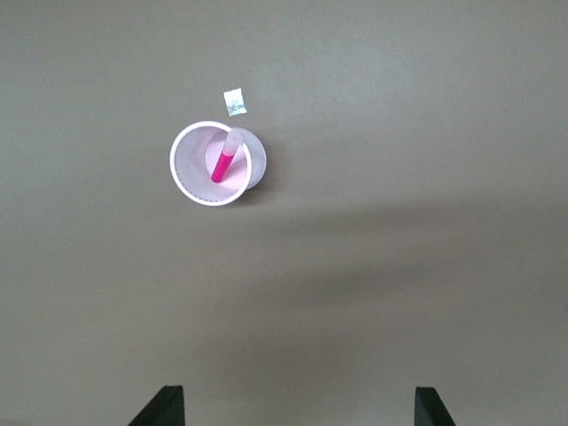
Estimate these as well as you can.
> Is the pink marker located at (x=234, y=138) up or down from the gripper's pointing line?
Shift up.
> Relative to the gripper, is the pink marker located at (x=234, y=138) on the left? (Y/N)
Y.
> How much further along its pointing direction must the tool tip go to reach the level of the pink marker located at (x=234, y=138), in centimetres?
Still 25.2 cm.
